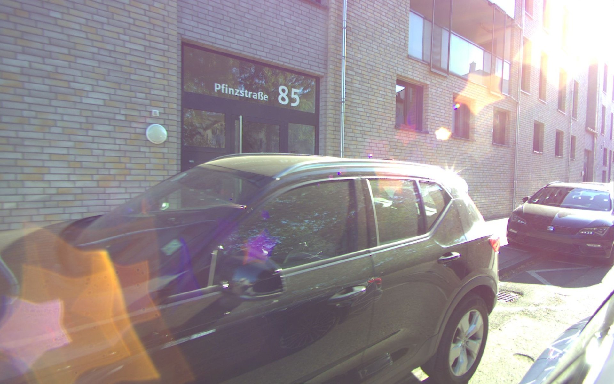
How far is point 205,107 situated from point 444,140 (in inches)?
269

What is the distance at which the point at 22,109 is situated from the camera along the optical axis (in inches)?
148

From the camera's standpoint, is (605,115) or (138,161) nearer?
(138,161)

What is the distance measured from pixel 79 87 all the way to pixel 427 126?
25.5 feet

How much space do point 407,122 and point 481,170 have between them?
383 centimetres

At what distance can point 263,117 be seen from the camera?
5.88 metres

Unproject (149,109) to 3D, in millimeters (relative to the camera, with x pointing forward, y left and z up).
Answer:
(4531, 2194, 1080)

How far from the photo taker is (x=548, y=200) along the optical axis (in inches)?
322

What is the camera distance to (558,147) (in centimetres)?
1544

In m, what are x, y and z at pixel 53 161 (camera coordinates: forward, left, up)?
(3.95, 3.11, 0.32)

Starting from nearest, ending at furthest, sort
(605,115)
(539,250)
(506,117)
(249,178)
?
1. (249,178)
2. (539,250)
3. (506,117)
4. (605,115)

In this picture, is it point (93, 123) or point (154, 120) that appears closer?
point (93, 123)

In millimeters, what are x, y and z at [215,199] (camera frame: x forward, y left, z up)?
(1550, 428, -53)

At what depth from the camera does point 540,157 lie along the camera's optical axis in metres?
13.6

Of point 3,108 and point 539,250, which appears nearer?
point 3,108

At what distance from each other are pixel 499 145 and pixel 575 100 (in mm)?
9719

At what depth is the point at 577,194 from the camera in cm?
840

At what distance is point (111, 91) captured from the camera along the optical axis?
14.0 ft

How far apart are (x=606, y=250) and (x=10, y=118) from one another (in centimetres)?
935

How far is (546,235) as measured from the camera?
6172mm

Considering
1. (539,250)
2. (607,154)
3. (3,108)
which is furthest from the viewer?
(607,154)

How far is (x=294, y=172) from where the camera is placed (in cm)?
161

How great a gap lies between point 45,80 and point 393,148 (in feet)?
21.7
